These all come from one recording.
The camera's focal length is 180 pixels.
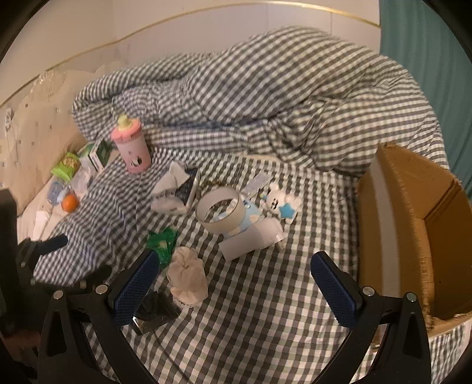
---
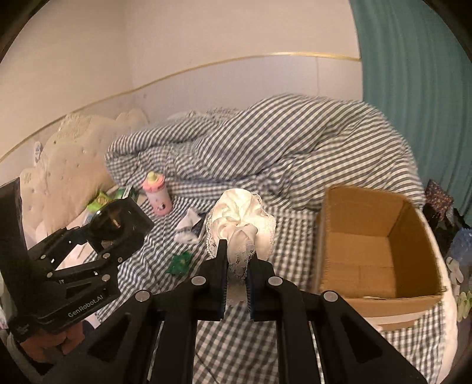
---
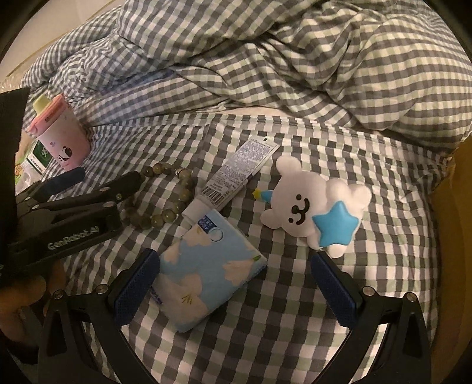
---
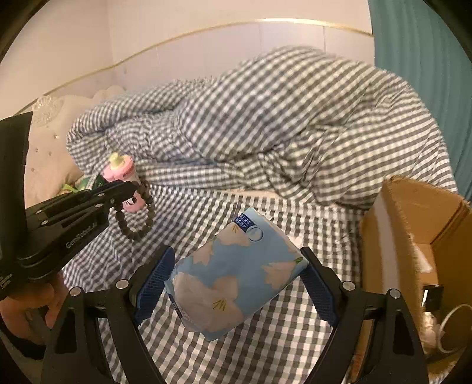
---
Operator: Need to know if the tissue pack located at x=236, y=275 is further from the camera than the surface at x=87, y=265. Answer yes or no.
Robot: no
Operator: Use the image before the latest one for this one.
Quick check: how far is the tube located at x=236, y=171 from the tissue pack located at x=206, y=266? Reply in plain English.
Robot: A straight line from the tube located at x=236, y=171 to the tissue pack located at x=206, y=266 would be 8.7 cm long.
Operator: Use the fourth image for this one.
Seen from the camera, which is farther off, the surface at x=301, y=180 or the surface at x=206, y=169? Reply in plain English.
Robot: Between the surface at x=206, y=169 and the surface at x=301, y=180, the one that lies farther from the camera is the surface at x=206, y=169.
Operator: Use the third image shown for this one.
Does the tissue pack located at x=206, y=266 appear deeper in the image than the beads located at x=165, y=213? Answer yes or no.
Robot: no
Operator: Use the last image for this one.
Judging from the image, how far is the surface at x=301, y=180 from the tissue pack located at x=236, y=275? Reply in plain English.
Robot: The surface at x=301, y=180 and the tissue pack located at x=236, y=275 sit about 33.3 cm from each other.
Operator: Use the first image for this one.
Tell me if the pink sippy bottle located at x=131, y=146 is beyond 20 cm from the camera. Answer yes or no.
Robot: yes
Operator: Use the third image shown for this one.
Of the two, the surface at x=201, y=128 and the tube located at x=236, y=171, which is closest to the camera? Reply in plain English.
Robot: When the surface at x=201, y=128 and the tube located at x=236, y=171 are compared by distance to the camera, the closer is the tube located at x=236, y=171.
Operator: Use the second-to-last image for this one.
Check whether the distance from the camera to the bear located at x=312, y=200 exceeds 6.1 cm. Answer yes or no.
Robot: yes
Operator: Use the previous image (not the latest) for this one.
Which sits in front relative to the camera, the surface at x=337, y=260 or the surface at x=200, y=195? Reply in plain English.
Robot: Looking at the surface at x=337, y=260 and the surface at x=200, y=195, what sits nearer the lens is the surface at x=337, y=260.
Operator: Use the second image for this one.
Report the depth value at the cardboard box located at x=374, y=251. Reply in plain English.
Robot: Relative to the camera, the cardboard box located at x=374, y=251 sits at a depth of 34.9 cm.
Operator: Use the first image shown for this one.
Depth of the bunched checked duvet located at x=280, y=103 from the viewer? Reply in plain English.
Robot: The bunched checked duvet located at x=280, y=103 has a depth from the camera of 34.4 cm.
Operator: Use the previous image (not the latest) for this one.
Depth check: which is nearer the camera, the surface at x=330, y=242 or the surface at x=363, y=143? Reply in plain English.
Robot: Between the surface at x=330, y=242 and the surface at x=363, y=143, the lens is nearest to the surface at x=330, y=242.
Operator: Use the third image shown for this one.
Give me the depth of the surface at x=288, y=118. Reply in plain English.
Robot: In camera coordinates, the surface at x=288, y=118 has a depth of 19.9 cm.
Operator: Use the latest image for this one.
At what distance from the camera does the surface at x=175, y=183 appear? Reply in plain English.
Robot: Looking through the camera, the surface at x=175, y=183 is about 46.3 cm away.
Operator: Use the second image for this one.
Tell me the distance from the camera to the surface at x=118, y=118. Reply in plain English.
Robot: Seen from the camera, the surface at x=118, y=118 lies at a depth of 133.0 cm.
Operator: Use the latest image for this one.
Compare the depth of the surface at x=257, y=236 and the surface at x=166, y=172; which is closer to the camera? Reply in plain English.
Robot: Of the surface at x=166, y=172 and the surface at x=257, y=236, the one nearer the lens is the surface at x=257, y=236.
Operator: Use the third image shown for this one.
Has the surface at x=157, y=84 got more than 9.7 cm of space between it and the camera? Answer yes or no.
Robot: yes
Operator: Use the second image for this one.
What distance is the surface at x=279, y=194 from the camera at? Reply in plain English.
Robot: Seen from the camera, the surface at x=279, y=194 lies at a depth of 57.5 cm.
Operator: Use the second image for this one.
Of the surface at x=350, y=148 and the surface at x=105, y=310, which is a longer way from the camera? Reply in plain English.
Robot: Between the surface at x=105, y=310 and the surface at x=350, y=148, the one that lies farther from the camera is the surface at x=350, y=148.
